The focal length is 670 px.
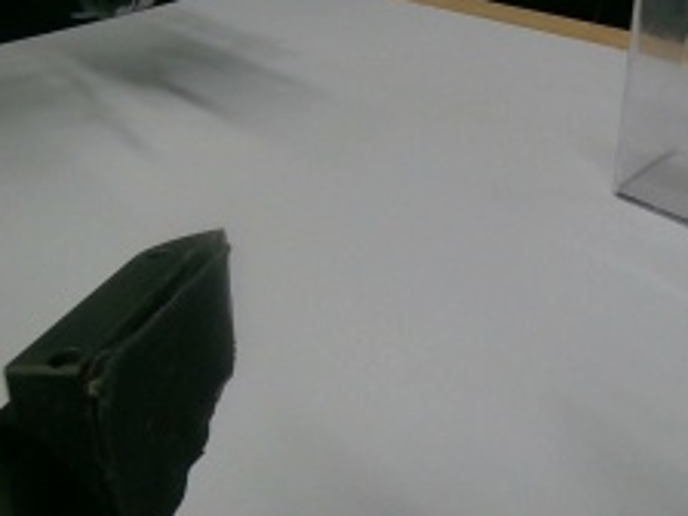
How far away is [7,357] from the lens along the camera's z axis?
0.832ft

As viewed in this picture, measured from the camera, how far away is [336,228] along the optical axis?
0.298m

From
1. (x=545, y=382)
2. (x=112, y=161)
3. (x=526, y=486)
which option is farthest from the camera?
(x=112, y=161)

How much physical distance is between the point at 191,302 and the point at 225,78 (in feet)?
1.328

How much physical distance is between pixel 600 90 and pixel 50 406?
0.389m

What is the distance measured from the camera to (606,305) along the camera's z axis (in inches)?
9.26

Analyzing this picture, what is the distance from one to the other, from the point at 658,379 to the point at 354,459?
0.099 metres

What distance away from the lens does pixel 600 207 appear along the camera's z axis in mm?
287

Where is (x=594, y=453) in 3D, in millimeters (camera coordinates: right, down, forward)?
(72, 56, 186)

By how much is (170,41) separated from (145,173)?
224 millimetres

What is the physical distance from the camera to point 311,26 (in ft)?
1.800

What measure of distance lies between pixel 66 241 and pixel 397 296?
0.518ft

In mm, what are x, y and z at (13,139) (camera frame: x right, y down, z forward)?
(-191, -70, 413)

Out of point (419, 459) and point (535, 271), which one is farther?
point (535, 271)

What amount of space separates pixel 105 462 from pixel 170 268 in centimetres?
2.5

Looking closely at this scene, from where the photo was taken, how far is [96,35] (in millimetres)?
577

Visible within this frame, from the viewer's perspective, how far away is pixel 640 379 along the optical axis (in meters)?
0.205

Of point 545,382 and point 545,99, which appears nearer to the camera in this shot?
point 545,382

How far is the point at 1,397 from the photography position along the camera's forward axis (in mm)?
238

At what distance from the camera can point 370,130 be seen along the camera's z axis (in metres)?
0.376

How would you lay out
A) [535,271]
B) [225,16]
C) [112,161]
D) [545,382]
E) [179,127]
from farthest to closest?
[225,16] > [179,127] > [112,161] > [535,271] > [545,382]

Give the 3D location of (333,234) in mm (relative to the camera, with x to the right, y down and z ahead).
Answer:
(-4, -10, 294)

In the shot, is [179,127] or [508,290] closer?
[508,290]
